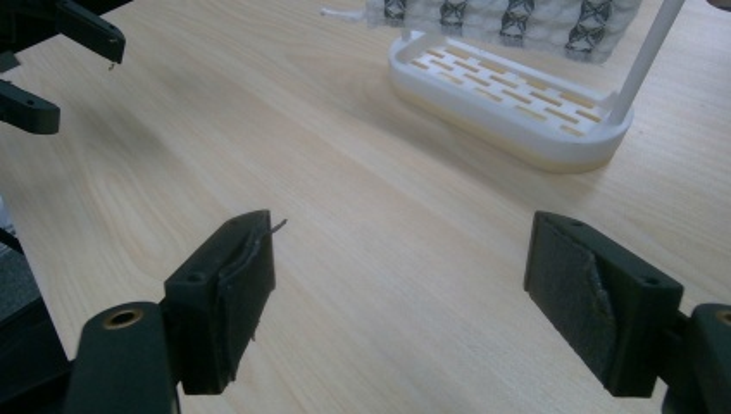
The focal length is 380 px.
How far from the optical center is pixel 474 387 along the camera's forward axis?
160mm

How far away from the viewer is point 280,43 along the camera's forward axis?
358 mm

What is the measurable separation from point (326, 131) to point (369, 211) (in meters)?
0.081

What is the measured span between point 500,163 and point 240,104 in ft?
0.687

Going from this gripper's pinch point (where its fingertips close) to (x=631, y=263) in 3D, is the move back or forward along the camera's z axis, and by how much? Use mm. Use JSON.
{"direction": "back", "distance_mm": 41}

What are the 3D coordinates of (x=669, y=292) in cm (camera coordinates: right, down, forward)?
(5.3, 1.5, 6.4)

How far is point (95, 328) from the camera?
60 mm

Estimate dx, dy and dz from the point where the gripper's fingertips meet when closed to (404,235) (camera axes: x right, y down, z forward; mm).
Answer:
(13, 9, 99)

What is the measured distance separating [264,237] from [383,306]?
112 mm

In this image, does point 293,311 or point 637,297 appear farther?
point 293,311

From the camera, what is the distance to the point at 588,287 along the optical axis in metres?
0.077

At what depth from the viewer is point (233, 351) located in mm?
72

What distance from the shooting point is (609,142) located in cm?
20.2

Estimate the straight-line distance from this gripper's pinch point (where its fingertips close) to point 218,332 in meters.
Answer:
0.059

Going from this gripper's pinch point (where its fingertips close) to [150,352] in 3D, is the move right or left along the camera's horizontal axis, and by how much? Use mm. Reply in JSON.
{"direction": "left", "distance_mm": 41}

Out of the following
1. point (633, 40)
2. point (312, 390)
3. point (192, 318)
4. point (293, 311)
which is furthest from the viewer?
point (633, 40)

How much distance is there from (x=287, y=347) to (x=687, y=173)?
0.778ft

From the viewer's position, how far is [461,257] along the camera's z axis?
0.198 metres

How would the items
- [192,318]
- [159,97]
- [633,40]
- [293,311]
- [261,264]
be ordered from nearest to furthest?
[192,318], [261,264], [293,311], [633,40], [159,97]

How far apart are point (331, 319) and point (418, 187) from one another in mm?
94

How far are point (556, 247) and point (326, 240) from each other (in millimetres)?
145

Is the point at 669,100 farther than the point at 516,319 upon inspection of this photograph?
Yes

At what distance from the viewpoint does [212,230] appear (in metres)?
0.233

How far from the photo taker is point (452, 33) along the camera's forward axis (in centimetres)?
21.2

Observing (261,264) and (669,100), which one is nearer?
(261,264)

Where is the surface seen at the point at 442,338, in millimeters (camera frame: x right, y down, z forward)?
(36, 62, 174)

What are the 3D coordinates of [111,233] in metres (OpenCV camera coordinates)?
(-0.166, 0.018, 0.244)
